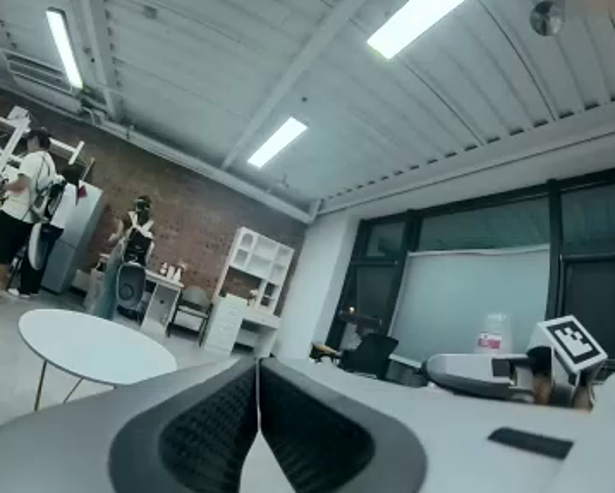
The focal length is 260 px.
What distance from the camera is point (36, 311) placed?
0.544 m

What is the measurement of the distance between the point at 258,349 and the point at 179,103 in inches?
153.05

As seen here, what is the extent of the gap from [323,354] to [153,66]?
3.781m

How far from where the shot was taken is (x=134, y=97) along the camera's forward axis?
276.8cm

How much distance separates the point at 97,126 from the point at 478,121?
492.1 centimetres

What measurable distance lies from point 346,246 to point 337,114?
2.066 metres

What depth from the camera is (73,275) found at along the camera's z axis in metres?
2.695

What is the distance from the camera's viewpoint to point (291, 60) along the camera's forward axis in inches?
78.07

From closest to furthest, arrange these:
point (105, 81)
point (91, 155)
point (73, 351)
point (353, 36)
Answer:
point (73, 351) → point (353, 36) → point (105, 81) → point (91, 155)

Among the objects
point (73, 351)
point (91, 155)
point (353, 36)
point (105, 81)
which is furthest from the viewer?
point (91, 155)

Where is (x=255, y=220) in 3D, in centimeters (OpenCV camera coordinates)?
(-91.5, -45.5, 448.4)

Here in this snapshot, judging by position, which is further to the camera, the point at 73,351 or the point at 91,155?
the point at 91,155

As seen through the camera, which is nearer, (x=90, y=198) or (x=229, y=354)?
(x=90, y=198)

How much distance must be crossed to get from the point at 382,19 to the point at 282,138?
4.797ft

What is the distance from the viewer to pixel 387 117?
95.26 inches

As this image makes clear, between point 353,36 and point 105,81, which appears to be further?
point 105,81

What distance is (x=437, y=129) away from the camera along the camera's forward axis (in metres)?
2.391

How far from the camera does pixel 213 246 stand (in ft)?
13.349

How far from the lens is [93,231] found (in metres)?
2.950

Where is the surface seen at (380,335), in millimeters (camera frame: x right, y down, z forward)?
(741, 886, 2559)

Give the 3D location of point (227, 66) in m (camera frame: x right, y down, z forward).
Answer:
(-0.724, -1.786, 2.139)

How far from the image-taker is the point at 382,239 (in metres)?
3.944

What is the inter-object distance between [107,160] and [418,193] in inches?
176.81
